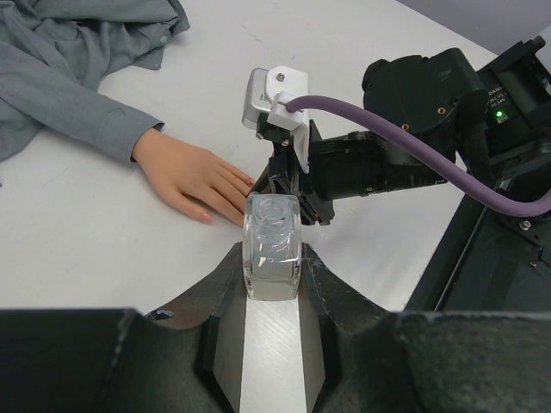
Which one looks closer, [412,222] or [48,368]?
[48,368]

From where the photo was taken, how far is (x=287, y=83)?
23.9cm

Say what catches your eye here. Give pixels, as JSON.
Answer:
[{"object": "small clear glass bottle", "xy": [272, 228]}]

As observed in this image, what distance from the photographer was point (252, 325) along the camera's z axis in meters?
0.377

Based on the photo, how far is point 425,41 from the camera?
0.627 meters

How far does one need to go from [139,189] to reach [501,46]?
725mm

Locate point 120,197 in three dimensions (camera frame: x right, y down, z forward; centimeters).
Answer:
(-19.7, -1.8, 42.3)

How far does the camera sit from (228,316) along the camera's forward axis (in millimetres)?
81

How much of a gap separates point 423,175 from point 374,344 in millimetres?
253

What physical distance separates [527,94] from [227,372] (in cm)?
27.0

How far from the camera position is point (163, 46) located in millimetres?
534

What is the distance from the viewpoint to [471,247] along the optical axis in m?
0.449

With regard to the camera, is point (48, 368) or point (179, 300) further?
point (179, 300)

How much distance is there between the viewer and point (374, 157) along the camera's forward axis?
28.0cm

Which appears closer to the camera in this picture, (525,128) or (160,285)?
(525,128)

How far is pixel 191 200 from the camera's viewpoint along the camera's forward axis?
0.425 m

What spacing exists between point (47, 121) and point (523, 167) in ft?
1.645

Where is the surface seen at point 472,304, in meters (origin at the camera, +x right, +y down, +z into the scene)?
(0.240, 0.114, 0.412)
